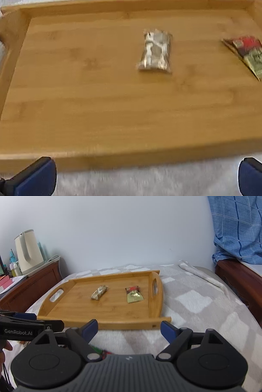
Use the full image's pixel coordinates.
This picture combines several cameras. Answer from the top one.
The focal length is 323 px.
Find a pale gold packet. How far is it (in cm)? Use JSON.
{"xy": [156, 51], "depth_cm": 32.4}
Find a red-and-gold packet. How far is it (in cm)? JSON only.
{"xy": [255, 57], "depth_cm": 33.1}
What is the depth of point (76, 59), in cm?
33.1
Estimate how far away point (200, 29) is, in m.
0.39
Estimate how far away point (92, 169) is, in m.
0.23
